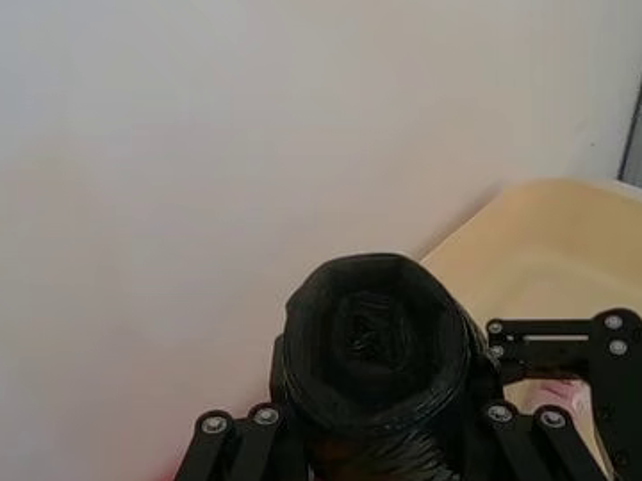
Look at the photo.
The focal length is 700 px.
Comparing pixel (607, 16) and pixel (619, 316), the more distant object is pixel (607, 16).
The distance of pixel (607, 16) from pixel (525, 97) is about 173 millimeters.
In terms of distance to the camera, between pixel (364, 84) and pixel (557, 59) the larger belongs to pixel (557, 59).
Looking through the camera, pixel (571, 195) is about 609 millimeters away.
